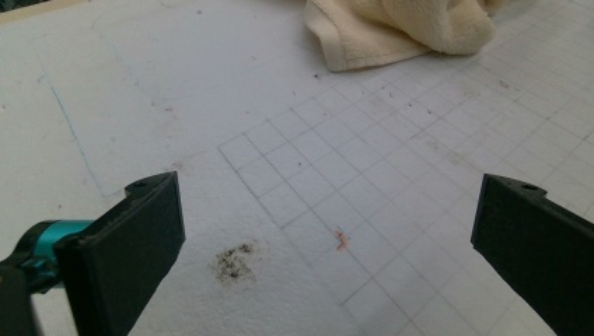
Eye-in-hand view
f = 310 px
Camera-to-spot at pixel [488, 192] range, in cm?
9.0

Camera-to-small reddish fleck at [342, 240] range, in cm?
15.8

Camera-to-spot at pixel [555, 102] range, in cm?
22.6

